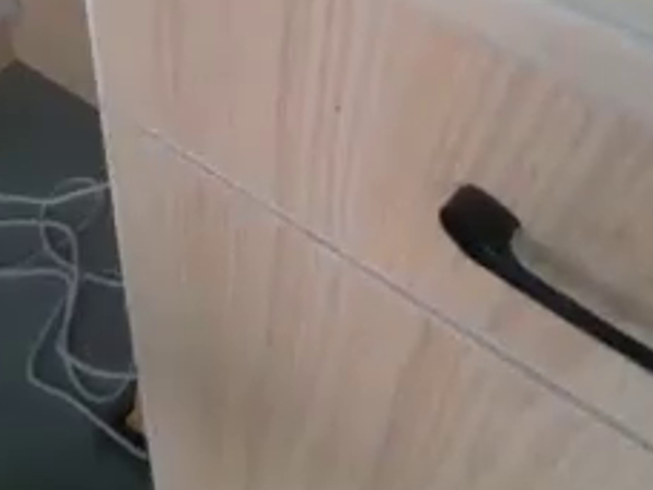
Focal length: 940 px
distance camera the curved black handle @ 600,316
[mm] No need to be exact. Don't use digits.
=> two hundred fifty-four millimetres
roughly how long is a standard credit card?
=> About 8.6 cm
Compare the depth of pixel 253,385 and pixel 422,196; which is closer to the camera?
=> pixel 422,196
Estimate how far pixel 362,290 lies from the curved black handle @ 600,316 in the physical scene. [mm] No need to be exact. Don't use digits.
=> eighty-six millimetres
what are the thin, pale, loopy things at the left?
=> Tangled cords or cables
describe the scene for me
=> A close, slightly blurry view shows pale wood-grain furniture with a dark handle on the right and a thin seam running diagonally across its front. To the left, some light-coloured cords lie tangled on a dark grey floor.
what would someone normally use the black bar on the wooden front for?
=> It is normally gripped to pull the drawer or door open.
